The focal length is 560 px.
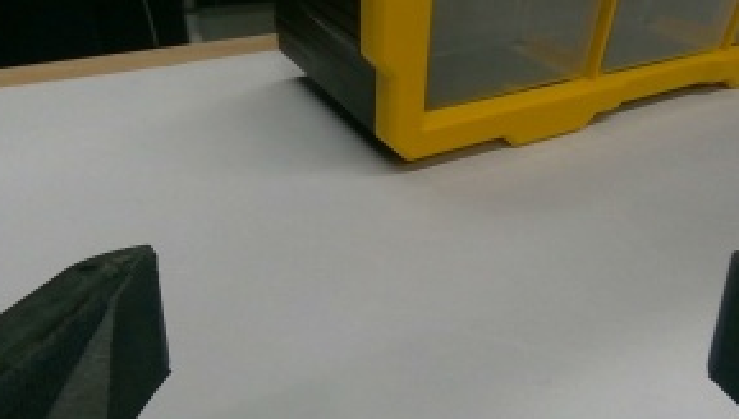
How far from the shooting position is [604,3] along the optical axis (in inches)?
11.59

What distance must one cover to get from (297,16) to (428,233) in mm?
163

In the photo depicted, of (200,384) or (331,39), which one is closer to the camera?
(200,384)

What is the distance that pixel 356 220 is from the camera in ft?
0.783

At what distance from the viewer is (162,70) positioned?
0.382 metres

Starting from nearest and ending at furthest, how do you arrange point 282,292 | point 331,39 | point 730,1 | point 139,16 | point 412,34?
point 282,292 → point 412,34 → point 331,39 → point 730,1 → point 139,16

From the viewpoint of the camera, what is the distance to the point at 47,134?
29.9cm

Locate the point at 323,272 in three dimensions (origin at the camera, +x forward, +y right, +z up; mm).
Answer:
(210, -17, -24)

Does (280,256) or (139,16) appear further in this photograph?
(139,16)

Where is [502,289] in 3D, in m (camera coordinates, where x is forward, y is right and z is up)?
(0.203, 0.049, -0.030)

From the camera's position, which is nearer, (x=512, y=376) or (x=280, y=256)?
(x=512, y=376)

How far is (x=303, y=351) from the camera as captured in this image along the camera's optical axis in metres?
0.177

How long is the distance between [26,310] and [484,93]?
9.92 inches

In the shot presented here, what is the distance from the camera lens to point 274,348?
6.99 inches

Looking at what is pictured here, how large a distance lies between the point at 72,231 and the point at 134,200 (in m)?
0.029

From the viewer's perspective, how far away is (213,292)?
0.199 meters

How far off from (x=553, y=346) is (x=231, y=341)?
4.20 inches

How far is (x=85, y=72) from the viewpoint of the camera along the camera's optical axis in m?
0.405

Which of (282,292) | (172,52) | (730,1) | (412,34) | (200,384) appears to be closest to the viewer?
(200,384)

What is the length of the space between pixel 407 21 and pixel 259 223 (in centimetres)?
10.3

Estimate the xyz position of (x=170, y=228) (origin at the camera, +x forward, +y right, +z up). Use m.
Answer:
(0.230, -0.083, -0.008)

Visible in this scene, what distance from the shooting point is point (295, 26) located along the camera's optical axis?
0.328 metres

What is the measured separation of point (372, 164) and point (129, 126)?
0.453ft
